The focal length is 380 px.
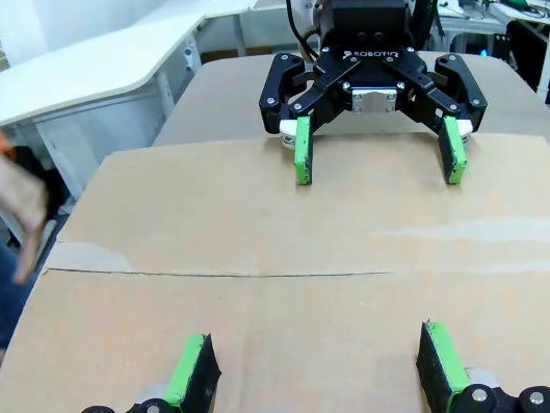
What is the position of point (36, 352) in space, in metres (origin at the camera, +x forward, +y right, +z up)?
(0.147, -0.116, -0.069)

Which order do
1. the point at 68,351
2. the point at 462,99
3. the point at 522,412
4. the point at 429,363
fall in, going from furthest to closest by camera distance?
the point at 462,99, the point at 68,351, the point at 429,363, the point at 522,412

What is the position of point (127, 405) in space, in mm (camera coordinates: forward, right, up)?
(127, -59, -78)

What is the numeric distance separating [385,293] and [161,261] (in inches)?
4.29

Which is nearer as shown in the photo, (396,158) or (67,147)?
(396,158)

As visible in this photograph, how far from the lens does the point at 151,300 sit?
0.544 ft

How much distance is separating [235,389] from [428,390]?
0.071 m

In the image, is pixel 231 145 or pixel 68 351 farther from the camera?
pixel 231 145

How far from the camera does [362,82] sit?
241mm

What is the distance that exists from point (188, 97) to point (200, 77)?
0.080 metres

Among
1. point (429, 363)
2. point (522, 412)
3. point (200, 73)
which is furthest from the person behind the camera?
point (200, 73)

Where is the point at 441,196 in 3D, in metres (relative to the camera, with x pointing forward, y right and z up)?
(0.205, 0.096, 0.007)

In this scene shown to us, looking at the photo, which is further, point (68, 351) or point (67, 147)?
point (67, 147)

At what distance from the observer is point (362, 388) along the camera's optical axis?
12.4 centimetres

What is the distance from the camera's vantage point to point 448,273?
157 millimetres

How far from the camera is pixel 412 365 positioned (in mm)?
128

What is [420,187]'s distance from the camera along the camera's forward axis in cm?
21.2

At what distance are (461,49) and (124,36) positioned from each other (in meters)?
1.588

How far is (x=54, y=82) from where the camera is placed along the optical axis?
0.845 m

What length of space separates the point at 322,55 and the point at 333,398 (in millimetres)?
225

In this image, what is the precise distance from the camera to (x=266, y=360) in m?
0.138

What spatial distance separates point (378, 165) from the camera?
232mm

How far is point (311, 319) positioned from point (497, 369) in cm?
7.9
